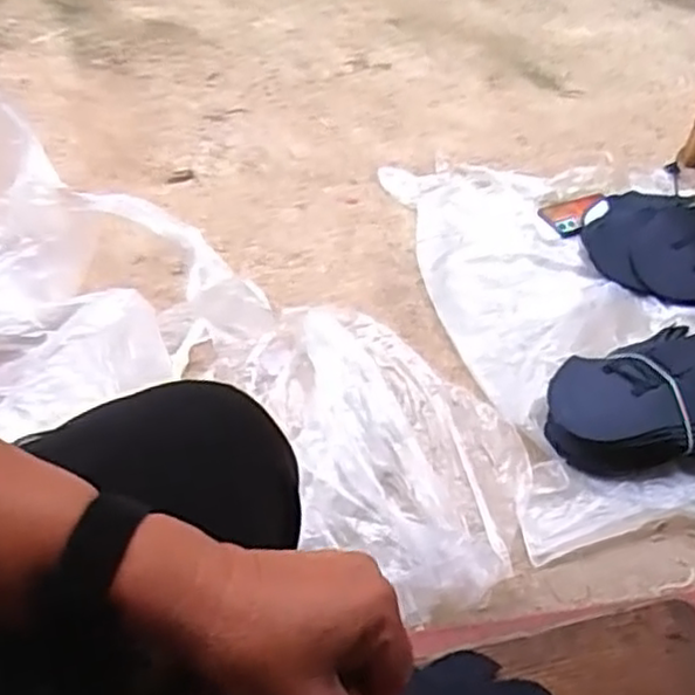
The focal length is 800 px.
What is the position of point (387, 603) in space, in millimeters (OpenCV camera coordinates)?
(17, 105, 325)

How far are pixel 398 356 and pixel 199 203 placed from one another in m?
0.44

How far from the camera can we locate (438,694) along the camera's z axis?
393 mm

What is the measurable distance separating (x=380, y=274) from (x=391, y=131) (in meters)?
0.39

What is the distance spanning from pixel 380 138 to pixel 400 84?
177mm

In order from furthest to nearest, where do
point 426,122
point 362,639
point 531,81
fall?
point 531,81
point 426,122
point 362,639

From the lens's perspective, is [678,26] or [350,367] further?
[678,26]

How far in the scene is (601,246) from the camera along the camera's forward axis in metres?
1.34

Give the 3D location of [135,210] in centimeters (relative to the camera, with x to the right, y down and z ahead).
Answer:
(-25.8, -16.7, 98.7)

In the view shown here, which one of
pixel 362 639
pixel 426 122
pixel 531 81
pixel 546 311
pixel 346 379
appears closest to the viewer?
pixel 362 639

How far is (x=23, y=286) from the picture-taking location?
1014mm

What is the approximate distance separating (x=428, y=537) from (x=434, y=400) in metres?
0.27

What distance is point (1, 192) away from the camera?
122.4cm

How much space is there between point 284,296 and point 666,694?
884 millimetres

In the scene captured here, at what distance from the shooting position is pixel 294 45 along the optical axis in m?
1.74

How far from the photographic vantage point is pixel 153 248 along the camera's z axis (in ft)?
4.17

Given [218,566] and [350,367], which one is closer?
[218,566]

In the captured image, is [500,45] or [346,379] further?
[500,45]

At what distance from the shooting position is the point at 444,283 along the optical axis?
126.2 cm

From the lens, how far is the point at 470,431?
1.07m

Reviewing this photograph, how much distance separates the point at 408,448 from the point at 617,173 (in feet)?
2.63

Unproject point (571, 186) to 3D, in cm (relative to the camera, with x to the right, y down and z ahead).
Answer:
(40.0, -28.6, 142.9)

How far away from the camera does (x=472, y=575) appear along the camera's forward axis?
838 millimetres
